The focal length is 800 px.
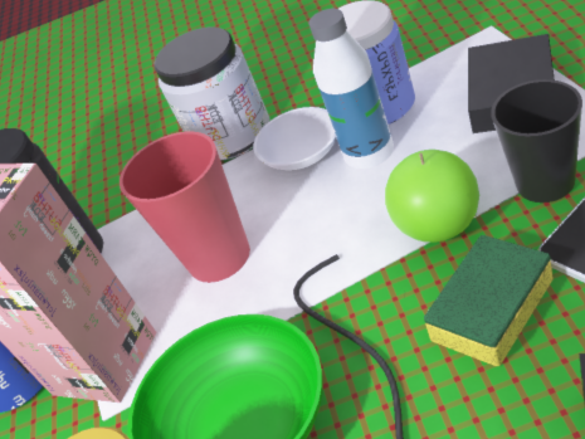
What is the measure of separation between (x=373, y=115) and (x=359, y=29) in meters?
0.082

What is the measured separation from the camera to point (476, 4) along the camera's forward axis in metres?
0.900

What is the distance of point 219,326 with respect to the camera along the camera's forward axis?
0.624 metres

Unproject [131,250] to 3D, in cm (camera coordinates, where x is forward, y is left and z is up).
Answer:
(77.8, 15.5, -3.1)

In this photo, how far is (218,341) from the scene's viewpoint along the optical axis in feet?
2.061

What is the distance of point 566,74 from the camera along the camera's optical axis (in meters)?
0.763

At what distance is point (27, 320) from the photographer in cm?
58.3

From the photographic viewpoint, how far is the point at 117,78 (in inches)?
40.76

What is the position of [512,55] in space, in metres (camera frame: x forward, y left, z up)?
(0.760, -0.212, 0.158)

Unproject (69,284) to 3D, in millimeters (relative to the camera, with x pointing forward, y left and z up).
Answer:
(591, 162, -48)

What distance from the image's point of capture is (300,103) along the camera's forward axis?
2.850 ft

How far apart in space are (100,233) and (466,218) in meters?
0.381

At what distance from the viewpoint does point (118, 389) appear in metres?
0.642

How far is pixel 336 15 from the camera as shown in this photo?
673 mm
